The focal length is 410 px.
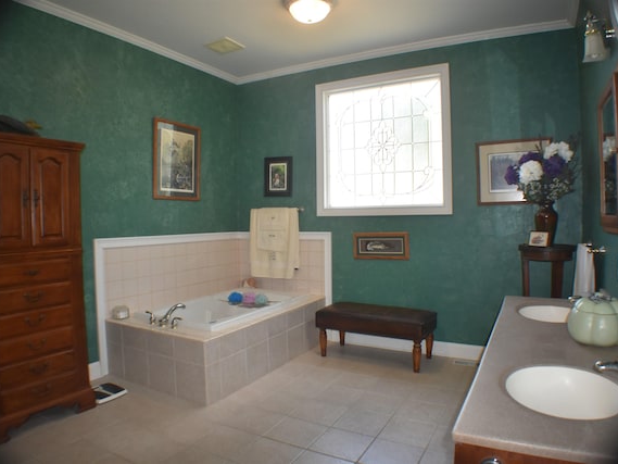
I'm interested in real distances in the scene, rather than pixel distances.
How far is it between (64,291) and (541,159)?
3.04 metres

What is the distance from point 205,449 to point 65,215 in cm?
152

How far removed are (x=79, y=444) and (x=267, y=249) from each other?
2231 mm

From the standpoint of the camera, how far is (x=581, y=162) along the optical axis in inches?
114

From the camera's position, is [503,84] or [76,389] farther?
[503,84]

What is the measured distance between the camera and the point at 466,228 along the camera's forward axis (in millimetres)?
3251

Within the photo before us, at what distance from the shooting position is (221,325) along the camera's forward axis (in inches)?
109

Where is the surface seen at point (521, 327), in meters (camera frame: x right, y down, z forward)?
(0.86, 0.39, 1.65)

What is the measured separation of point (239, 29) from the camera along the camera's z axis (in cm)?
311

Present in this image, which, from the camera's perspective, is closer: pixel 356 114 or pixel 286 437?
pixel 286 437

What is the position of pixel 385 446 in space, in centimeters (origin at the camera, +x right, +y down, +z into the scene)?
(38, 108, 206)

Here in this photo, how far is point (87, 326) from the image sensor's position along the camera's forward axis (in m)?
2.90

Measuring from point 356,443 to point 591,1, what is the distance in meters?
2.60

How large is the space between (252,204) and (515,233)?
243 centimetres

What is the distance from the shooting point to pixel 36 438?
7.04ft

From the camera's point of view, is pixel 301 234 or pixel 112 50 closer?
pixel 112 50

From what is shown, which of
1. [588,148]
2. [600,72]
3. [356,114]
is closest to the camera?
[600,72]

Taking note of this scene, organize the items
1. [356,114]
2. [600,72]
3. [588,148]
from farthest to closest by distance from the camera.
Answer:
[356,114] → [588,148] → [600,72]

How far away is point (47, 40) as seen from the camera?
267cm

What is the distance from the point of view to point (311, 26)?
121 inches

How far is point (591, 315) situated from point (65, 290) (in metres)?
2.57

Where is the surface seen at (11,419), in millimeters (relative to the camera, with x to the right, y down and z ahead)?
(-1542, 974, 2105)

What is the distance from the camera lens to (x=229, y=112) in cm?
418
